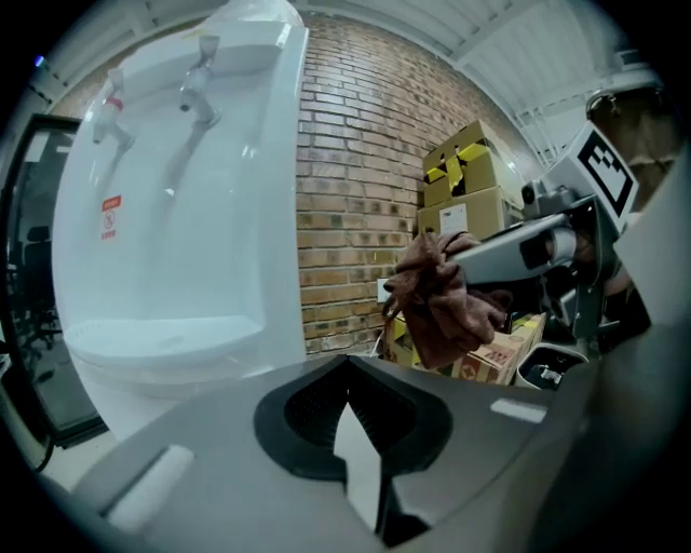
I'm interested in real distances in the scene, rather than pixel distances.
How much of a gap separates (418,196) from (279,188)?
27.16 inches

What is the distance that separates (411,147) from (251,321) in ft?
2.846

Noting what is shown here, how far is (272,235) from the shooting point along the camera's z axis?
0.104 meters

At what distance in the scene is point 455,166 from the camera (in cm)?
39.9

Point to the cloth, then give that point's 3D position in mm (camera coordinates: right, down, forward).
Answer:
(443, 297), at (67, 15, 100)

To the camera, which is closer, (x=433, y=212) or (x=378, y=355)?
(x=433, y=212)

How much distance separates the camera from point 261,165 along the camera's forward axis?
3.82 inches

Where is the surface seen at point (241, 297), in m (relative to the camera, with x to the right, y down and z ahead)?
(-0.084, 0.018, 0.119)

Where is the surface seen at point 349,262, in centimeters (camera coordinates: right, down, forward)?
(1.7, -4.3, 55.5)

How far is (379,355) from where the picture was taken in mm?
599

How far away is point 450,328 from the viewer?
0.099 m

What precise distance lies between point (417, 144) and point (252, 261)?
0.882 metres

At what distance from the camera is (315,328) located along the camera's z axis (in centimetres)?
53.9

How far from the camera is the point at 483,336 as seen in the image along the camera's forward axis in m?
0.085

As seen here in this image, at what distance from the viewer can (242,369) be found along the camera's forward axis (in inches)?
3.85

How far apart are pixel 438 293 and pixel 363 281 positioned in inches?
18.60

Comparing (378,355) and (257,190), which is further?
(378,355)
